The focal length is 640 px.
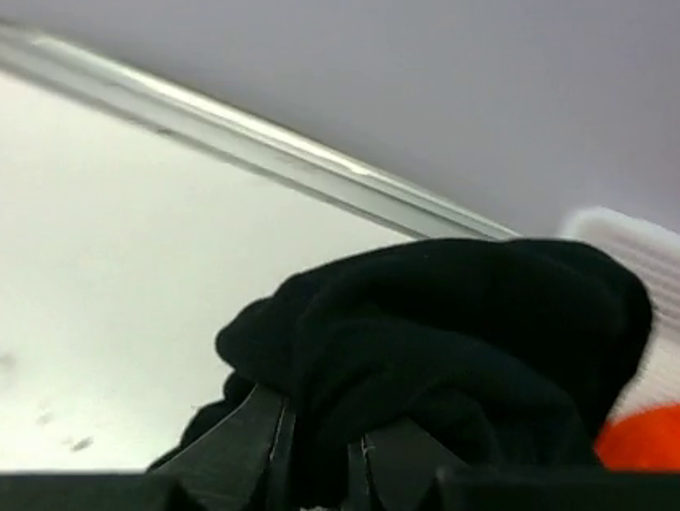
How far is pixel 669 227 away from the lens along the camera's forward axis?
570 millimetres

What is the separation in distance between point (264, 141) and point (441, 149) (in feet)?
0.597

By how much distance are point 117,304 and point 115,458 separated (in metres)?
0.132

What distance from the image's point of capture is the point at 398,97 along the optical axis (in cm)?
54.6

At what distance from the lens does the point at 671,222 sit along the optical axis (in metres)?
0.564

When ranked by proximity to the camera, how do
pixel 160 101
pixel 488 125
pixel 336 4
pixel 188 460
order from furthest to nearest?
pixel 160 101 → pixel 488 125 → pixel 336 4 → pixel 188 460

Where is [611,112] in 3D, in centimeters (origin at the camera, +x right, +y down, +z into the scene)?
(20.3, -10.7, 48.3)

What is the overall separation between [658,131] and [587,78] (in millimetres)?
73

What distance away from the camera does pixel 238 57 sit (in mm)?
568

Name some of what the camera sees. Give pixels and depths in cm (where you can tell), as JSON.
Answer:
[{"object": "bunched black t-shirt", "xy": [456, 329]}, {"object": "metal rail", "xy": [214, 118], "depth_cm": 64.6}]

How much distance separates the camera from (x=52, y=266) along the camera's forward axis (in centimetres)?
55.5

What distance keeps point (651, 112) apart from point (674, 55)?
0.054 metres

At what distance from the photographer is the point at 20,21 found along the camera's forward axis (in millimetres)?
624

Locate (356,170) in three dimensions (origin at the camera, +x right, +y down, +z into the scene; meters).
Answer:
(0.016, -0.086, 0.653)

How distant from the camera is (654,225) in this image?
22.25 inches

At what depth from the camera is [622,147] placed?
510 millimetres

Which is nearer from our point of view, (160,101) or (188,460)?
(188,460)

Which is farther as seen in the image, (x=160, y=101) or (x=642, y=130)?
(x=160, y=101)
